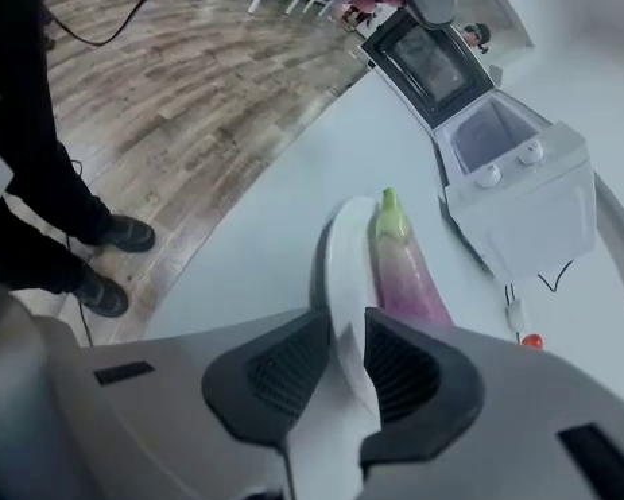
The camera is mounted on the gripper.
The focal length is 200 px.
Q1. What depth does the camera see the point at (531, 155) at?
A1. 164 mm.

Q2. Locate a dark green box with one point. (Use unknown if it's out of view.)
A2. unknown

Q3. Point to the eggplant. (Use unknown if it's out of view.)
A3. (407, 270)

